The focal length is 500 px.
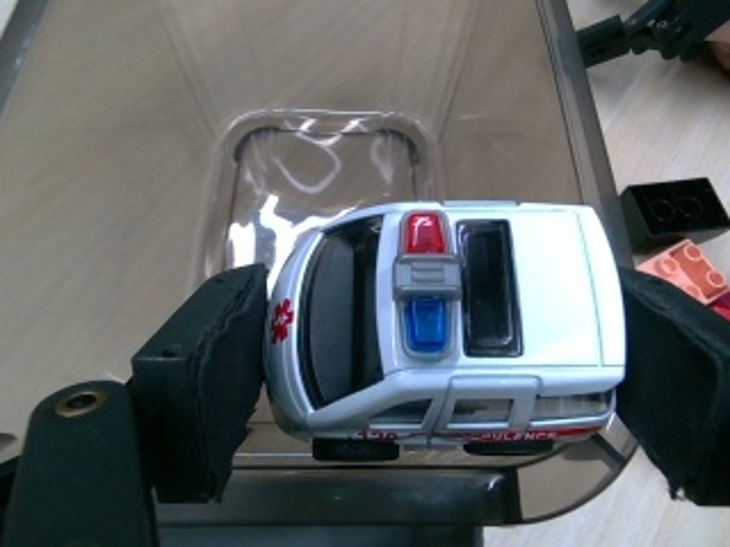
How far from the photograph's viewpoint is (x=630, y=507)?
0.696 feet

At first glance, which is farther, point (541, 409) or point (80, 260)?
point (80, 260)

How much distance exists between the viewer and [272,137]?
0.294 meters

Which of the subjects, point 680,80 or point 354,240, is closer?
point 354,240

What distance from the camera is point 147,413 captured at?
69mm

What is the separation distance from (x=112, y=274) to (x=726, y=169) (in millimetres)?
355

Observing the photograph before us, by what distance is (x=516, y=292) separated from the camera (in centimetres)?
7.8

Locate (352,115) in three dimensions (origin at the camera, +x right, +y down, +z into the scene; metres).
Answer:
(-0.007, -0.096, 0.301)

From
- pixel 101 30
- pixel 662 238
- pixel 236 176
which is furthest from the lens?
pixel 236 176

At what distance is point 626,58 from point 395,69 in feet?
0.567

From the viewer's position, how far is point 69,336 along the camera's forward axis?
241 millimetres

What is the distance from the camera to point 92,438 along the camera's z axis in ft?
0.198

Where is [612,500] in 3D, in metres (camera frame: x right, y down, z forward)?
(0.110, 0.101, 0.213)

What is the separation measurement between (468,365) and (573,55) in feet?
0.371

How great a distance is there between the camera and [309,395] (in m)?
0.080

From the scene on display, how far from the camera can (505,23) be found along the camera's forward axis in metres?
0.190

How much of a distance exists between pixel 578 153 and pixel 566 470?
0.082 m
